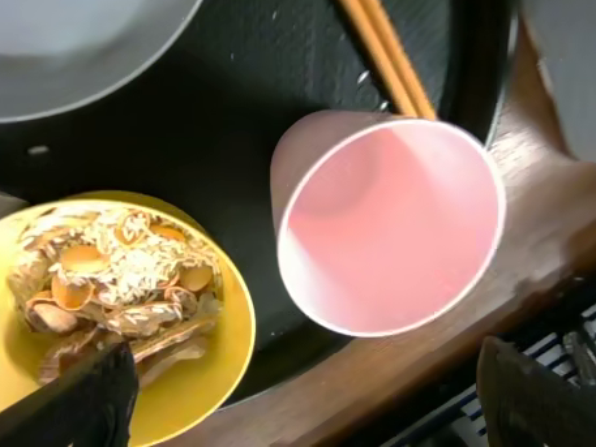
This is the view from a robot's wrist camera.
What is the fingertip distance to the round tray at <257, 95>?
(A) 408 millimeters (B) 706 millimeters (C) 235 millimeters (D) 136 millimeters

(D)

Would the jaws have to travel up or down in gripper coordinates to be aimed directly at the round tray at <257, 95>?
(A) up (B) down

(A)

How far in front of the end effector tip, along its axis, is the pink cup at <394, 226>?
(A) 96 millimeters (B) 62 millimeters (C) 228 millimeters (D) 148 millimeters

(A)

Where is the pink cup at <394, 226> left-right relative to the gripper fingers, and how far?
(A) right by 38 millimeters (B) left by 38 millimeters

(A)

